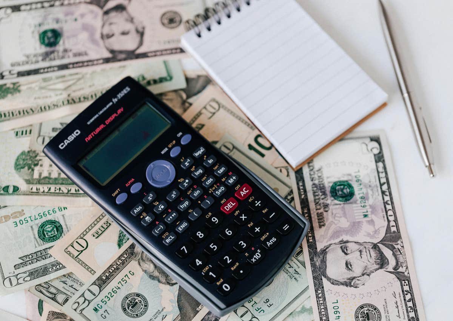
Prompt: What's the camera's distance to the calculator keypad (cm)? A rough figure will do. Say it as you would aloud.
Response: forty-four centimetres

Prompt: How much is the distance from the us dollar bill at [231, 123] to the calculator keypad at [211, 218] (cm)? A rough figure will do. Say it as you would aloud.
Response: nine centimetres

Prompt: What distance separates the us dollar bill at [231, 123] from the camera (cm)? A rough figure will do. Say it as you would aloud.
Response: fifty centimetres

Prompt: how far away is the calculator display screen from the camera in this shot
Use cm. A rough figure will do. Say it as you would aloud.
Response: forty-six centimetres

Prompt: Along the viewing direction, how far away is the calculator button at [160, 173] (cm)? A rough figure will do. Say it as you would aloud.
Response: forty-five centimetres

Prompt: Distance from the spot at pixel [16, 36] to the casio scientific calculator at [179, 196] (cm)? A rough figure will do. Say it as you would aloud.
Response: nineteen centimetres

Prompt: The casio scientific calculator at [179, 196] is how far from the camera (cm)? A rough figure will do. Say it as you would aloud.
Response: forty-five centimetres

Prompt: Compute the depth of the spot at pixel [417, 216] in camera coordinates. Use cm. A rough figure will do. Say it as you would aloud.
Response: forty-seven centimetres

